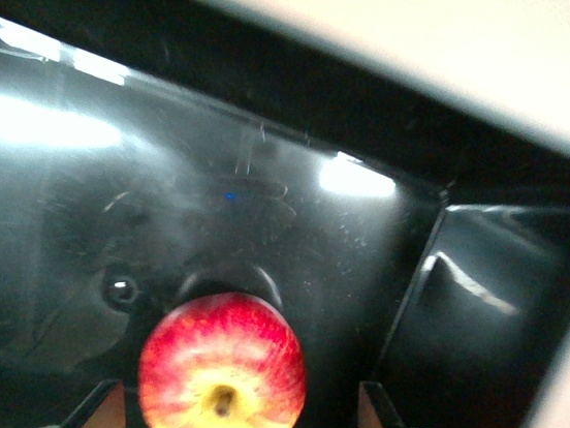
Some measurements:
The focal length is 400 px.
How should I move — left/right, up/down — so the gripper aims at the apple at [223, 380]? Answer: Left: 0.2 inches, up: 0.6 inches.
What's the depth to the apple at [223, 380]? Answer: 6.0 inches.
